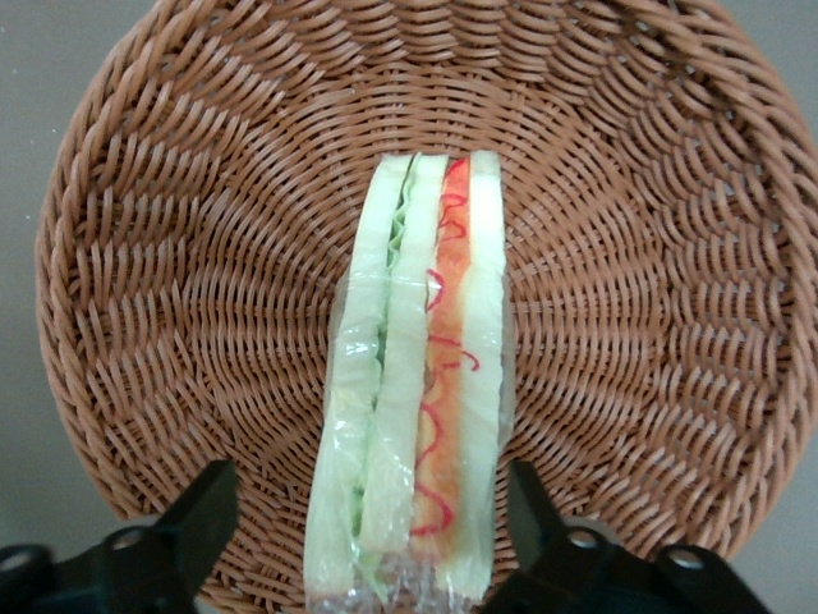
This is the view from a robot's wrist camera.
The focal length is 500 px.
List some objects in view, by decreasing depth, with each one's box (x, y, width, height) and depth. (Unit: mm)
brown wicker basket: [37, 0, 781, 611]; 216 mm
wrapped sandwich: [304, 151, 209, 460]; 135 mm

